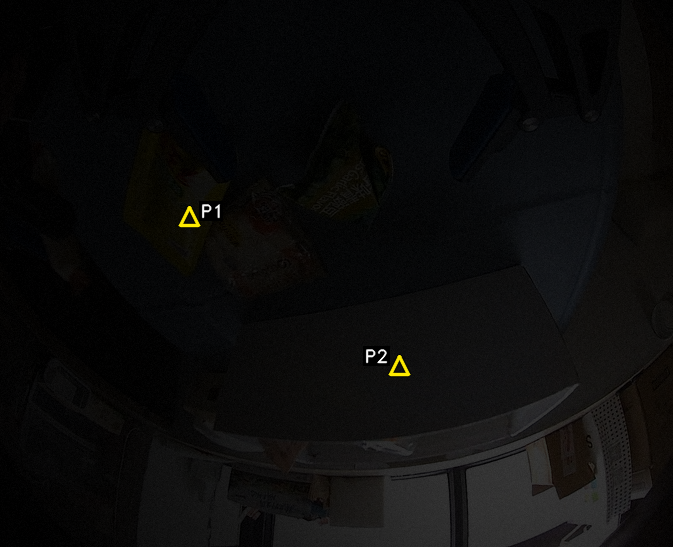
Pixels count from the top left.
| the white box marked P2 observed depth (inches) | 6.5 |
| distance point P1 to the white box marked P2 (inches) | 6.8 |
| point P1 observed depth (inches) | 5.8 |
